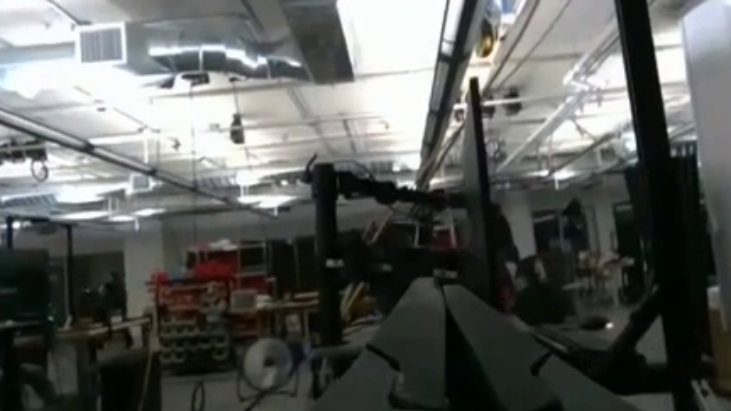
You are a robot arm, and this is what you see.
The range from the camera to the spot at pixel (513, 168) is 419 cm.
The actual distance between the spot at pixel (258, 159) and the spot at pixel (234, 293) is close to 117 cm.
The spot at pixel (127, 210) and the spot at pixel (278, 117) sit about 147 cm from each other.
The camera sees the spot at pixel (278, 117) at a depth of 458 cm.
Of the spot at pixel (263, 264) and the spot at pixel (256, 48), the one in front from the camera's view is the spot at pixel (256, 48).
